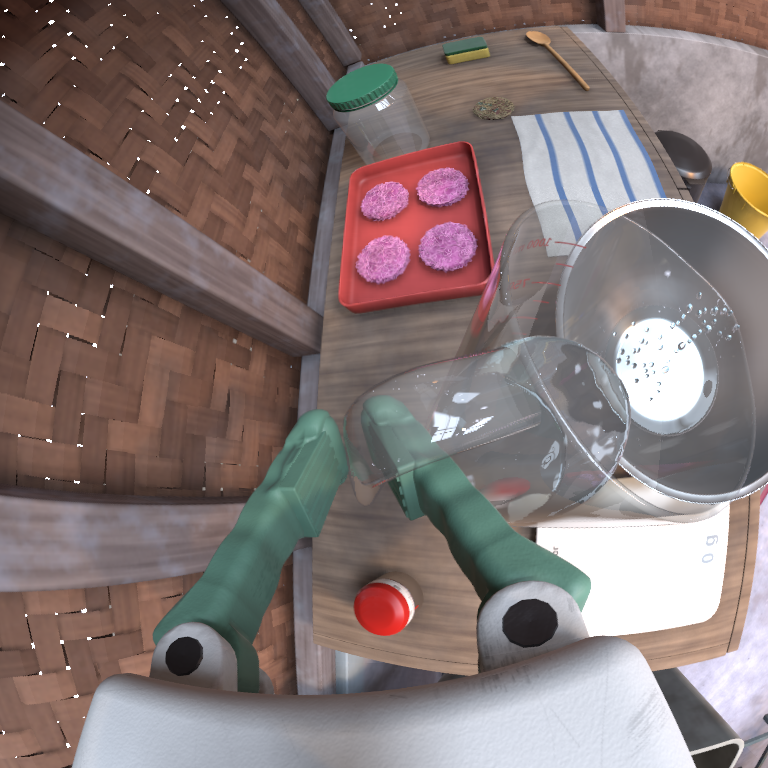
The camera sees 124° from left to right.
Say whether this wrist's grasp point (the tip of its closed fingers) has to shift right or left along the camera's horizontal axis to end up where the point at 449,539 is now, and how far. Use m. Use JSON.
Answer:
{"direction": "right", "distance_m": 0.027}

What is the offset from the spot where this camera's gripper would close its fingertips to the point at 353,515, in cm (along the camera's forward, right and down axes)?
(27.2, -2.6, 13.8)

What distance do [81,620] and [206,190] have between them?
20.55 inches

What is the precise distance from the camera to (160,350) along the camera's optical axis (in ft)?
1.094

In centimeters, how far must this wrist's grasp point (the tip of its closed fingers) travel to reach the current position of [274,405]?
41.0

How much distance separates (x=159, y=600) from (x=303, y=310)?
420mm

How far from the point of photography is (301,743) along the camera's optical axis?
25 mm

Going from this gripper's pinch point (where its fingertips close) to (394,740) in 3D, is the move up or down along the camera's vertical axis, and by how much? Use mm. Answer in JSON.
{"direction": "down", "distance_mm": 20}

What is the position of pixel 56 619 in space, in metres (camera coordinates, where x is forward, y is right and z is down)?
(0.170, -0.295, 0.212)

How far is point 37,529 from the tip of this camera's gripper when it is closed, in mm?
243

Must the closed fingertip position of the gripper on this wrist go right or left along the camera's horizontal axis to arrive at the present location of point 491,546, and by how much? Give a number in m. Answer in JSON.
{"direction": "right", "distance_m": 0.033}

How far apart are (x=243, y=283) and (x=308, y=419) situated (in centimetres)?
32.0

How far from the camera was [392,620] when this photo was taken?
298 millimetres

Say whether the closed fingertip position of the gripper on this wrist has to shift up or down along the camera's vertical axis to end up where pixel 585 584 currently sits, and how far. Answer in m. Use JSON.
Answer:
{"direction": "down", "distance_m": 0.017}

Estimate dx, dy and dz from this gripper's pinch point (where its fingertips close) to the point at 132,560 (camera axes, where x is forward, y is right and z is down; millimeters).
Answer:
(82, -196, 126)

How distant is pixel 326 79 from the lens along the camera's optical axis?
56.3 centimetres

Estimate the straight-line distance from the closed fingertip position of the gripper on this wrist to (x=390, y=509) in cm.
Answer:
28.5

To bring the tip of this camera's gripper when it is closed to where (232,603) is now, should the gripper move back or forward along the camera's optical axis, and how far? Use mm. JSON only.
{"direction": "back", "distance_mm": 69}

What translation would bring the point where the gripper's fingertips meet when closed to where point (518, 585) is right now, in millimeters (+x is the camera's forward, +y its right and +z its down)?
(-82, 35, 16)

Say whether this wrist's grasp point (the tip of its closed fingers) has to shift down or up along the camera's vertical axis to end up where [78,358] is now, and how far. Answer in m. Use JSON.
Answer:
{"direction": "up", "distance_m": 0.043}
